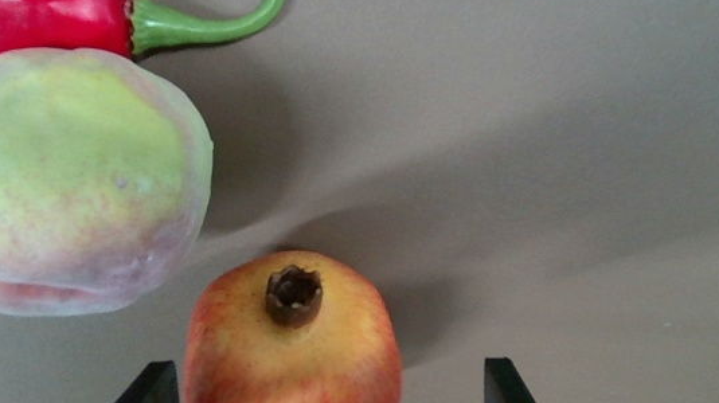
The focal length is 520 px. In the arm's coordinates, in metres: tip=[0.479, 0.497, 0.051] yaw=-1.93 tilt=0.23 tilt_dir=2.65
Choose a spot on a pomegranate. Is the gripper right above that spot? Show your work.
Pomegranate: at (293, 379)
Going straight down, the gripper lands at: (331, 368)
Error right in the picture ≈ -0.008 m
Error up in the picture ≈ 0.014 m (measured parallel to the ground, though from here the point appears below the landing spot)
Picture right, in the arm's axes = (cos(yaw), sin(yaw)) = (cos(-1.93), sin(-1.93)) = (-0.352, -0.936)
Picture up, in the arm's axes = (-sin(yaw), cos(yaw)) = (0.936, -0.352)
Move = error right × picture right + error up × picture up = -0.008 × (-0.352, -0.936) + 0.014 × (0.936, -0.352) = (0.016, 0.003) m
Goal = tip + move = (0.479, 0.497) + (0.016, 0.003) = (0.495, 0.500) m
Length of the move = √(0.016² + 0.003²) = 0.016 m
Lined up (within 0.02 m)? 0.016 < 0.02, so yes
